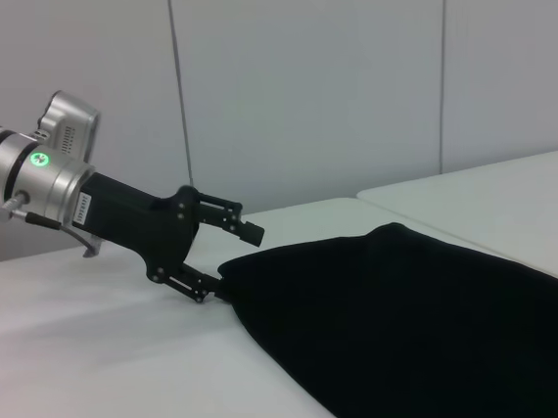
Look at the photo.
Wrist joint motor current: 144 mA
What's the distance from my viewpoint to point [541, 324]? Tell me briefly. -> Somewhere near 44 cm.
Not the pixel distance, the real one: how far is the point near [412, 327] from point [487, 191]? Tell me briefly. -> About 42 cm, straight-line.
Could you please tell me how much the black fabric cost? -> I'm sorry, but I can't tell its price from the photo.
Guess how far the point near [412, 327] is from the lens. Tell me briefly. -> Looks like 45 cm.
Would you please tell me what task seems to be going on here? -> A robot arm seems to be handling a piece of black cloth on a white surface, perhaps to grasp, move or fold it.
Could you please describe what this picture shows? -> A silver robot arm with a black two-fingered gripper and a green light reaches in from the left toward a piece of black cloth lying on a white surface, with pale panels behind.
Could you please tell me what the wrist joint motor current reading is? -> The wrist joint motor current reading is 144 mA.
